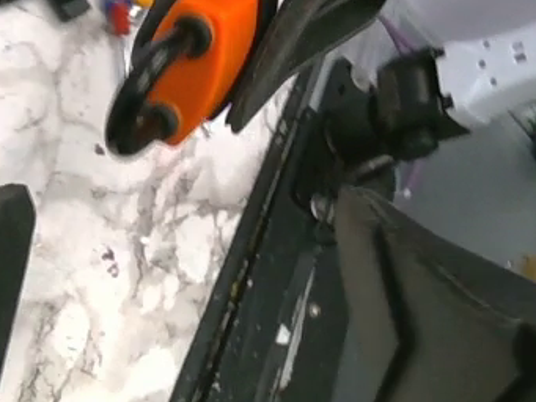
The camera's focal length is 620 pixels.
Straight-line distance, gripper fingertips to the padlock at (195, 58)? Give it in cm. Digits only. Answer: 3.5
